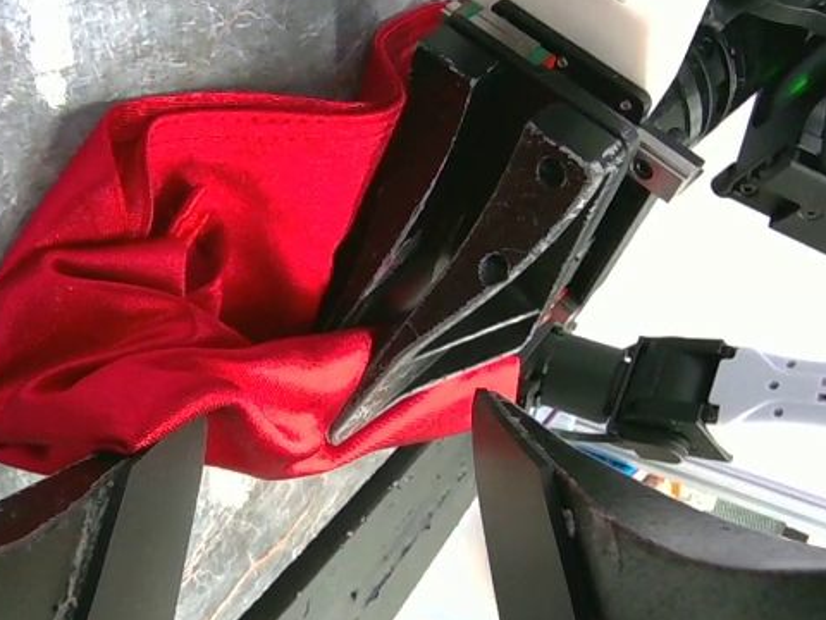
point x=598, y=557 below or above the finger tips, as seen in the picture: Below.
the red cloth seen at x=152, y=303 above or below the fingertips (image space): Above.
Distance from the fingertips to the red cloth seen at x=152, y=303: 4.5 cm.
